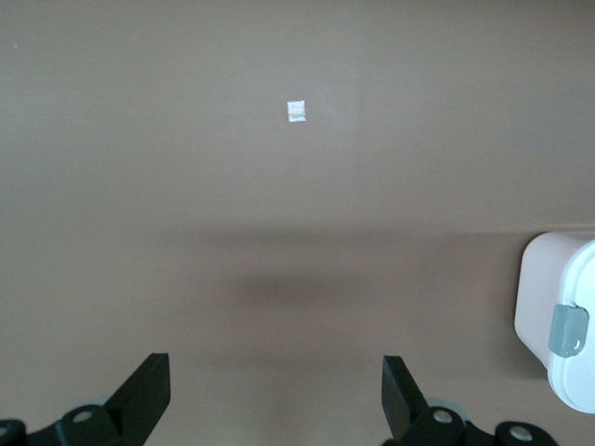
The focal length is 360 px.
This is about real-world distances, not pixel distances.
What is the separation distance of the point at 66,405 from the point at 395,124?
75.7 cm

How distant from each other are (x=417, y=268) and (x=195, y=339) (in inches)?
15.64

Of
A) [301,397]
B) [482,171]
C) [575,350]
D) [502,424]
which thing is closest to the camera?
[502,424]

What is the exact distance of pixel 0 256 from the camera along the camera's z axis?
0.596 m

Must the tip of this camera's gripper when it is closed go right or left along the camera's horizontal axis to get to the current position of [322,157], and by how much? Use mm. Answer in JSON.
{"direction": "right", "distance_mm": 44}

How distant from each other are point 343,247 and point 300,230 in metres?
0.074

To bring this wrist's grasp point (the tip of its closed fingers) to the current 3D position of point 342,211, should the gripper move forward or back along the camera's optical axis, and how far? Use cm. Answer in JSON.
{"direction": "forward", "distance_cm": 40.6}

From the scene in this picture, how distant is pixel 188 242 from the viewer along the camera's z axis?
586 millimetres

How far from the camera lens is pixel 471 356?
0.622 meters

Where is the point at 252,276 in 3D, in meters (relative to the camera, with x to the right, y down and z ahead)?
(-0.079, 0.082, 0.597)

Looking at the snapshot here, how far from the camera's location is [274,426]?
2.170 feet

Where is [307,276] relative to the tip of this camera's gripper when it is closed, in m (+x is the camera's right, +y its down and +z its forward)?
(0.022, 0.019, 0.431)

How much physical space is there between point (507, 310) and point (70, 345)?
0.757 meters

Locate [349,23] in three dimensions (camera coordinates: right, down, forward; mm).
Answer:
(69, -291, 511)

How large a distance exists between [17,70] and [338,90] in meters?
0.478

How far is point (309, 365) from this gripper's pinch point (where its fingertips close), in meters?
0.502

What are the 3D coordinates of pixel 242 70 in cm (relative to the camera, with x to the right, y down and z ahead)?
(-8.6, -23.1, 52.7)

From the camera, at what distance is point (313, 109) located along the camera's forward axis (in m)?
0.537

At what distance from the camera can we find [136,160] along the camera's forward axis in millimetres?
558

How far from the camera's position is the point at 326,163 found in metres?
0.554

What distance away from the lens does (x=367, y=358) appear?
2.055 ft

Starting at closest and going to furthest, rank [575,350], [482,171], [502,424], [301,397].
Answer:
[502,424] → [575,350] → [482,171] → [301,397]

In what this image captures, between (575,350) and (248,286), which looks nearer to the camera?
(575,350)

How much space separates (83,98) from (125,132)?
7.8cm

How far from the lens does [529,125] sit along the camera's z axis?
0.538 metres

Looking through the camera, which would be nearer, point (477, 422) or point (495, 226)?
point (495, 226)

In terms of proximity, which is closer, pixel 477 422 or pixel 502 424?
pixel 502 424
